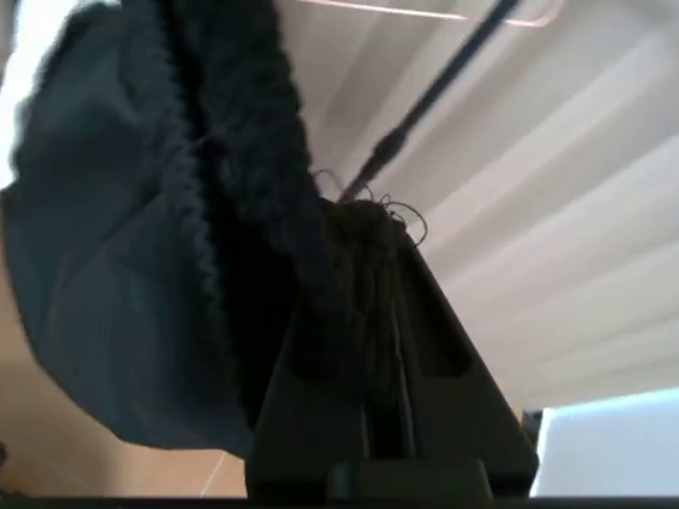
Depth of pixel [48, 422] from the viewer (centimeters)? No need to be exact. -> Looks like 102 cm.
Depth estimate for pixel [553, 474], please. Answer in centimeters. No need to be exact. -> Roughly 135 cm.
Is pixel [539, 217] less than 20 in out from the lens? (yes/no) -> no
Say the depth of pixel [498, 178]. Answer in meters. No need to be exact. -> 0.96 m or so.
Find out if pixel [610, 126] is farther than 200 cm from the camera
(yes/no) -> no
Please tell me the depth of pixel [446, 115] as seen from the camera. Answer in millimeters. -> 921 mm.
